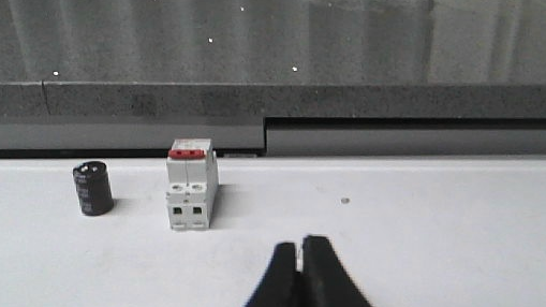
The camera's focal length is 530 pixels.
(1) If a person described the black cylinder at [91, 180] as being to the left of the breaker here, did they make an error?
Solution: No
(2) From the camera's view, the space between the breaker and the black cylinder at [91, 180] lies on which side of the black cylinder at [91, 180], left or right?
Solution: Right
